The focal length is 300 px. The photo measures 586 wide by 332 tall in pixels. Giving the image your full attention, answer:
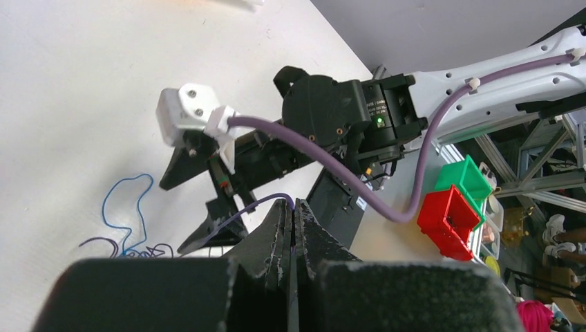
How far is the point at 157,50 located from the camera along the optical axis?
1.545 ft

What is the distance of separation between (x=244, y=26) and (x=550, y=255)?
13.882 feet

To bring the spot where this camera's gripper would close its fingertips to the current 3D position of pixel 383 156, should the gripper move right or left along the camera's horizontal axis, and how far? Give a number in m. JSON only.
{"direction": "right", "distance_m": 0.088}

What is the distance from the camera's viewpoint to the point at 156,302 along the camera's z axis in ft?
0.097

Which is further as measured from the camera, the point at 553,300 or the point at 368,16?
the point at 553,300

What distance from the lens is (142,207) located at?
0.409m

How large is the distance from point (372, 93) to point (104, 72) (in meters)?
0.379

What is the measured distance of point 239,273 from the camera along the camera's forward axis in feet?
0.121

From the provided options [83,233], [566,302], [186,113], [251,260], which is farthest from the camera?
[566,302]

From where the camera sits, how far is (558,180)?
240.5 centimetres

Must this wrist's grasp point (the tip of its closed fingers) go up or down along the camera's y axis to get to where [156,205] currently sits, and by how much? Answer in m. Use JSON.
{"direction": "down", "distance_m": 0.036}

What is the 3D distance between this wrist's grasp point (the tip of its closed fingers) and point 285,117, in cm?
10.4

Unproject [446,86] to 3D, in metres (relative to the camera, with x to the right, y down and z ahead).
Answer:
(0.143, -0.078, 0.282)

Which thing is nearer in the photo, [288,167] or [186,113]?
[186,113]

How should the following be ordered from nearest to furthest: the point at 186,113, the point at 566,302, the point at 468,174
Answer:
1. the point at 186,113
2. the point at 468,174
3. the point at 566,302

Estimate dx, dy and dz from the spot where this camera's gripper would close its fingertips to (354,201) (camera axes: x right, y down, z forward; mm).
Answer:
(126, 55, 491)

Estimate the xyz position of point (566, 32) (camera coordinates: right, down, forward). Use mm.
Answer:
(242, -121, 262)

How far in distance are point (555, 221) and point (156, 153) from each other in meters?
4.277

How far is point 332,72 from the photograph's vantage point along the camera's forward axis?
696 mm

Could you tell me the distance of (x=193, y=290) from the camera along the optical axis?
3.0 cm

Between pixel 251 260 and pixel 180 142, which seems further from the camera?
pixel 180 142

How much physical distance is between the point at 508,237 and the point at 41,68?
381.1cm

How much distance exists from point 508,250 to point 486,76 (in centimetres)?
356.6

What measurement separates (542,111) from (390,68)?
54.9 cm

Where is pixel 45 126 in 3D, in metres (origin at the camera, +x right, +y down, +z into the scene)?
(-0.317, -0.052, 0.368)

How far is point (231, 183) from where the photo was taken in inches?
10.47

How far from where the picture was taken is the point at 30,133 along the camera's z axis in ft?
1.174
